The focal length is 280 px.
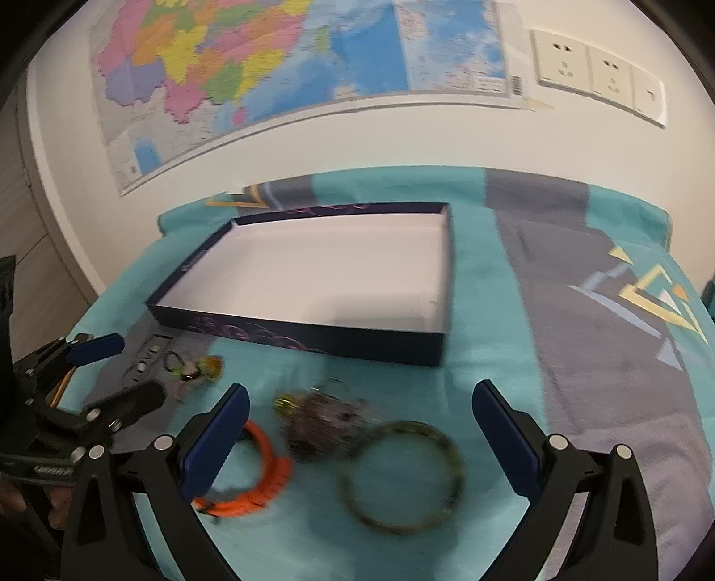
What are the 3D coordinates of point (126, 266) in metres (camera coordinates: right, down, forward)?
(-0.881, -0.161, 0.747)

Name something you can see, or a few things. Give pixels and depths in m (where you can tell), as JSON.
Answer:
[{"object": "dark-and-gold bangle", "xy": [402, 476]}, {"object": "shallow dark box", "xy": [304, 338], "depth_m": 0.179}, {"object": "cloth", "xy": [581, 358], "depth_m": 0.140}, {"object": "orange bracelet", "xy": [268, 483]}, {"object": "dark beaded bracelet", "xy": [324, 418]}, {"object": "coloured map", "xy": [268, 58]}]

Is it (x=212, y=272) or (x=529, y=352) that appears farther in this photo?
(x=212, y=272)

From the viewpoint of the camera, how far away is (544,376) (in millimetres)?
141

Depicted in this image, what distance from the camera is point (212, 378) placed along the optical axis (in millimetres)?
185

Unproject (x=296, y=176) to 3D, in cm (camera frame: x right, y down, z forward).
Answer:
(-10.2, -21.7, 40.1)

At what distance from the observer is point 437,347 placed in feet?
0.496

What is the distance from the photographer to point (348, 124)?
330 millimetres

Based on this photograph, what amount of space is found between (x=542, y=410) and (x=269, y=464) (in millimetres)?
157

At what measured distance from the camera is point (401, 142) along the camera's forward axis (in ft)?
1.087

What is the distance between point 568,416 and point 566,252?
0.183m

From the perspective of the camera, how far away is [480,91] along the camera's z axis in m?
0.247

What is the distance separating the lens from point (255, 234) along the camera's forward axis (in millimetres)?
354

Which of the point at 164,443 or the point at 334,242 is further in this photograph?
the point at 334,242

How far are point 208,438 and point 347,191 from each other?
380mm

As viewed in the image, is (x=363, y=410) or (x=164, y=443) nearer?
(x=164, y=443)

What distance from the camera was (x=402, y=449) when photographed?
13.1 cm

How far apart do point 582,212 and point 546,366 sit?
1.009ft
